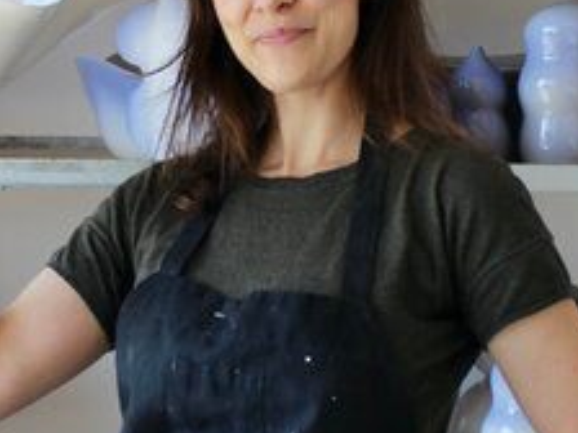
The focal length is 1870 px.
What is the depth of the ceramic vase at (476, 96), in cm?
216.4
